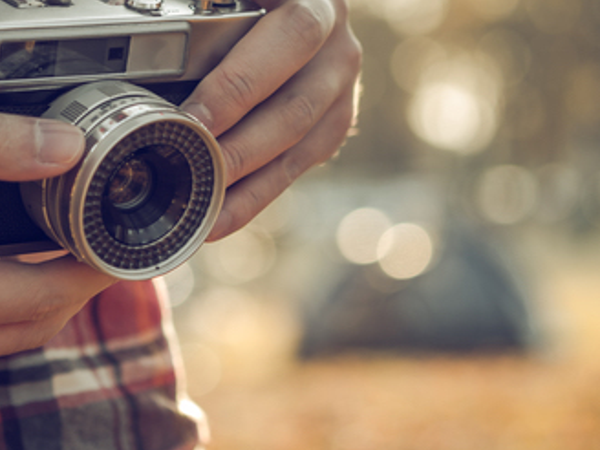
The Euclidean distance from the vintage film camera at (88, 92) to the lens barrel at (130, 182) measures 35 millimetres.
In this image, the depth of the vintage film camera at (88, 92) is roughly 451 millimetres.
In camera coordinates, the lens barrel has a depth of 458 millimetres.
The lens barrel measures 68 millimetres across.
